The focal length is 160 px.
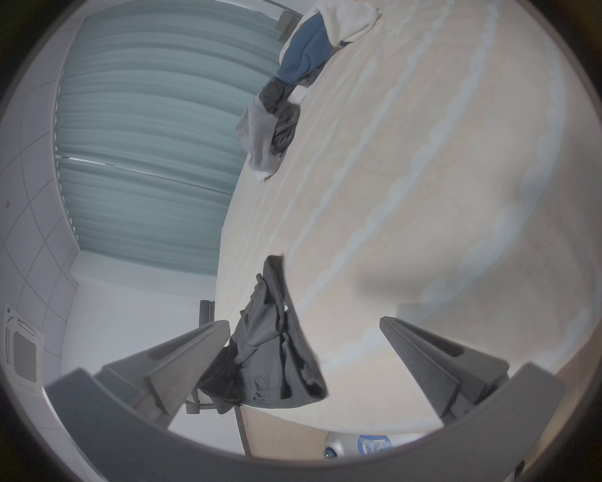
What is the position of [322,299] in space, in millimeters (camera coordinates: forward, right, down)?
(165, 23, 62)

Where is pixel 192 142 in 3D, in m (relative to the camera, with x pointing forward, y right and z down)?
(1.157, -0.977, -0.888)

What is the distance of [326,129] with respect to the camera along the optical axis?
0.218 m

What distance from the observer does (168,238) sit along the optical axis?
1749 mm

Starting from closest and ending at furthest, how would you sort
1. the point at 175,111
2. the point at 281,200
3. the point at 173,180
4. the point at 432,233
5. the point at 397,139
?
the point at 432,233 → the point at 397,139 → the point at 281,200 → the point at 175,111 → the point at 173,180

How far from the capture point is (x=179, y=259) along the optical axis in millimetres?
2040

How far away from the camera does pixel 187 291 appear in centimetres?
214.1

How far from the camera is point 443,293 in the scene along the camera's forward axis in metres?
0.074

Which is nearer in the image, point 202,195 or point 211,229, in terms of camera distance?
point 202,195

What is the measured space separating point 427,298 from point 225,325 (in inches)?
4.89

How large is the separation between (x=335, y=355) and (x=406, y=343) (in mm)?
95

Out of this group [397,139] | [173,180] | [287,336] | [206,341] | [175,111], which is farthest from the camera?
[173,180]

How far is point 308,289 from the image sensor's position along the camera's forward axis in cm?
18.9

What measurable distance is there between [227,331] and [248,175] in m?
0.828

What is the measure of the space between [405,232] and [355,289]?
62 millimetres

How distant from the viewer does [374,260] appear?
122mm

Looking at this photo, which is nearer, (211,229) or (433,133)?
(433,133)

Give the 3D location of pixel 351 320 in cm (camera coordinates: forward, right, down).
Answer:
(12.7, 4.4, 6.8)

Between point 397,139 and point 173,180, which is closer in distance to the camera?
point 397,139

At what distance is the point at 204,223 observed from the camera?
1.778 metres

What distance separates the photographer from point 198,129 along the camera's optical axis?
1.093 m

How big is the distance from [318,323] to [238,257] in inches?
18.76

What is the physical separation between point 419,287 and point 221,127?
1.657 meters
